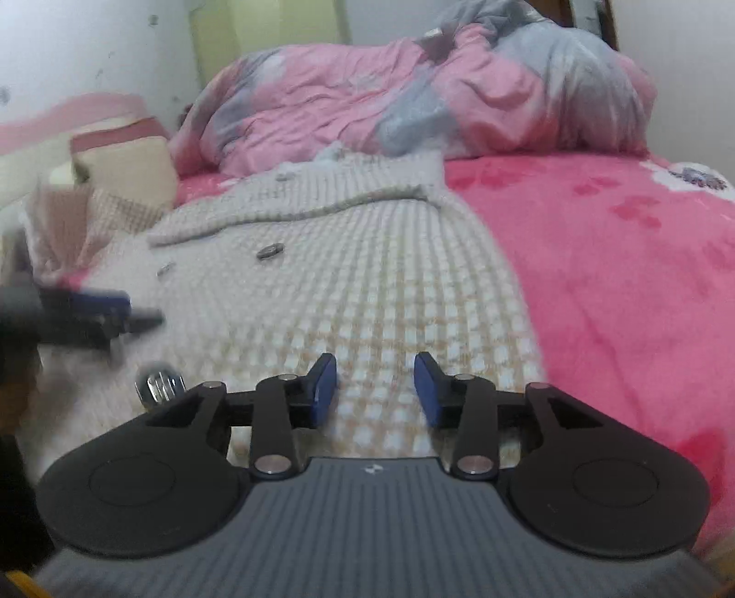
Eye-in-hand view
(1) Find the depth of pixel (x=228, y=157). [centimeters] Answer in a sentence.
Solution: Measured from the camera, pixel (x=228, y=157) is 92.9 cm away.
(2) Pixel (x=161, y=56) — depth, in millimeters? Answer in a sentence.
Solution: From the viewpoint of this photo, pixel (x=161, y=56) is 1522 mm away.
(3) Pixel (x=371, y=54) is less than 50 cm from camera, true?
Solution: nope
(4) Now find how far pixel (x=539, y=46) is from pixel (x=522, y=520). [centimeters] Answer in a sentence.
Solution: Pixel (x=522, y=520) and pixel (x=539, y=46) are 77.0 cm apart.
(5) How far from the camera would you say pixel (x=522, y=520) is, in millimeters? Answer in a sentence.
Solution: Pixel (x=522, y=520) is at a depth of 42 mm.
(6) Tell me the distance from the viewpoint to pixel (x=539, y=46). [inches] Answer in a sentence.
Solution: The estimated depth of pixel (x=539, y=46) from the camera is 20.1 in.
